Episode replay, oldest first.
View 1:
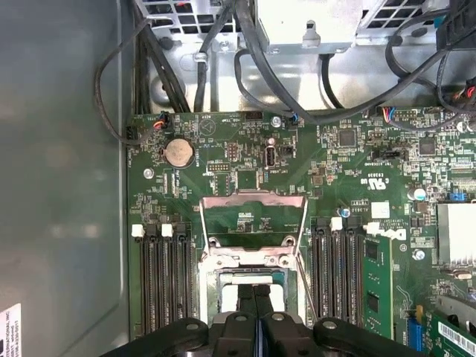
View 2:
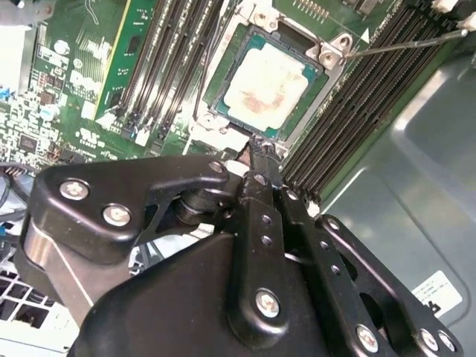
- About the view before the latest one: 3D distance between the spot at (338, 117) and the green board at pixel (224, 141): 83 millimeters
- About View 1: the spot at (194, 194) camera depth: 217 millimeters
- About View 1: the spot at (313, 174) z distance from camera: 215 millimeters
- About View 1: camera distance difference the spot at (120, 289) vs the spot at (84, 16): 40 millimeters
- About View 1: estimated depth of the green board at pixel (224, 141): 217 millimeters
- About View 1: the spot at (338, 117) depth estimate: 207 millimeters
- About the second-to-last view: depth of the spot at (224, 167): 217 millimeters
